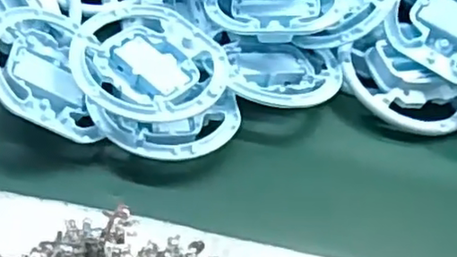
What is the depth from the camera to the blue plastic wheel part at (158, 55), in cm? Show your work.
Opposite edges: (69, 62), (228, 62)
True size across the view: about 10.7 cm
Apparent size = 228 - 69 = 159 px
Focal length: about 630 px
Distance from the camera = focal length * true size / apparent size = 630 * 10.7 / 159 = 42.4 cm
